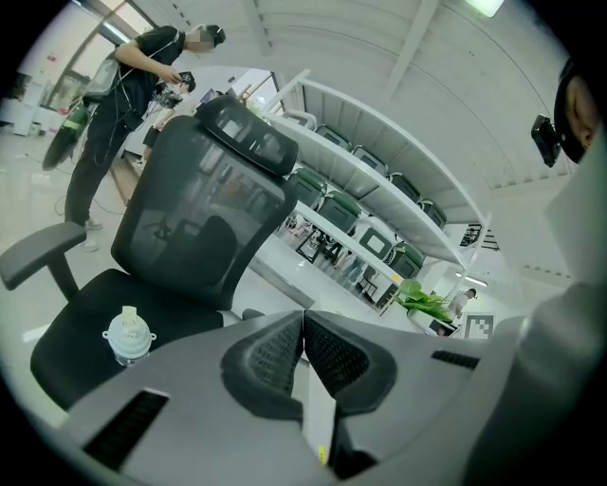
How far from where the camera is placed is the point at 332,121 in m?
1.140

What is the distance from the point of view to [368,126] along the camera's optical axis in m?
0.948

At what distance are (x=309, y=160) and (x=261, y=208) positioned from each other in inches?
40.89

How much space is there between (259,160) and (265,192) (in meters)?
0.114

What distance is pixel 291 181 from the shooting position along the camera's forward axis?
1015 millimetres

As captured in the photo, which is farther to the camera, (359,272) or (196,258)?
(359,272)

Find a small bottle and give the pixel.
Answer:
(126,335)

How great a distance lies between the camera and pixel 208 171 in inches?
15.50

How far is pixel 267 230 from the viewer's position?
0.514m

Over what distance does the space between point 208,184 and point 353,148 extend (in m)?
1.029

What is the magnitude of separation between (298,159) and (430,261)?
1.819 metres

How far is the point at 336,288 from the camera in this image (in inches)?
55.39

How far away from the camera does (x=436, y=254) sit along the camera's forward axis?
3.651 feet

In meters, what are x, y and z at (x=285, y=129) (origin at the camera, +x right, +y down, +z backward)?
(-0.134, -0.808, -0.899)

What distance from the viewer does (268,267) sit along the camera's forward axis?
3.066ft

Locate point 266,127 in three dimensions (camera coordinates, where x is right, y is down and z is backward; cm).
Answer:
(-13.9, -41.9, -44.9)

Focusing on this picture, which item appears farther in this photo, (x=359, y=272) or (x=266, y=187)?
(x=359, y=272)

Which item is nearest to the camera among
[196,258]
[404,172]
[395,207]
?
[196,258]
